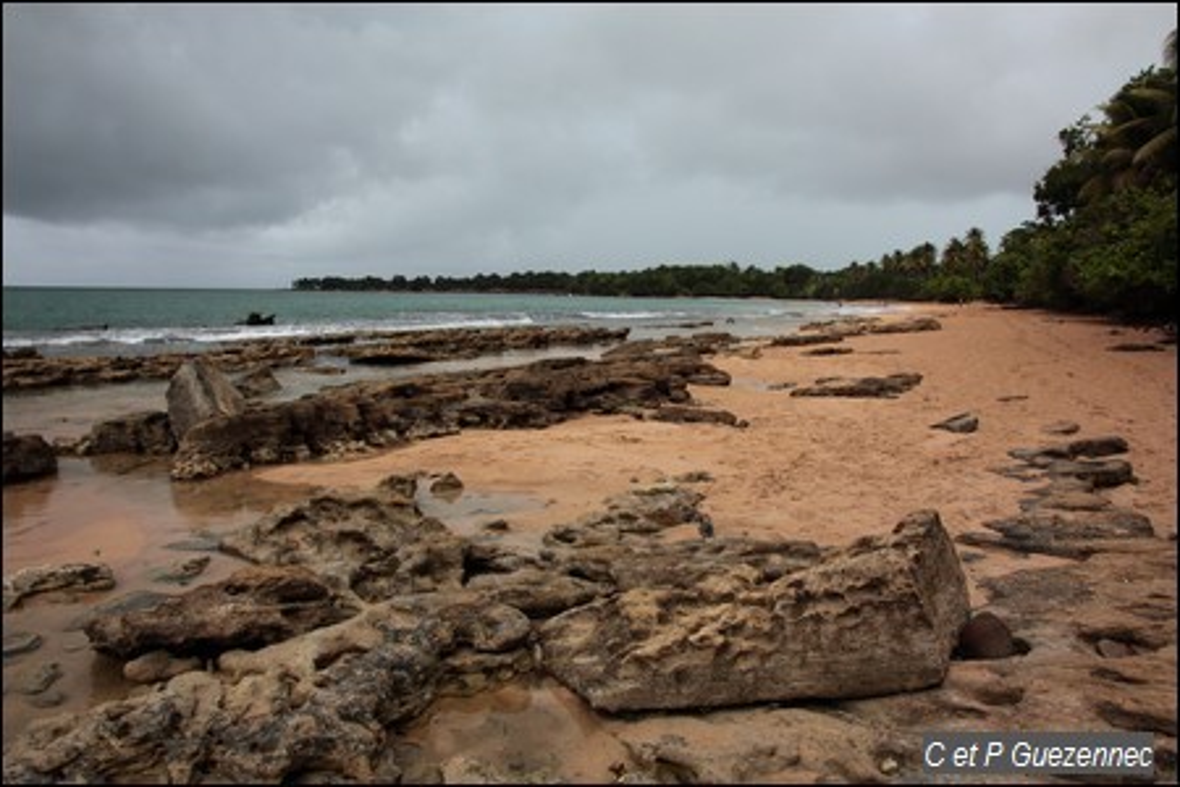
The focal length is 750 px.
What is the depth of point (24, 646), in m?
5.553
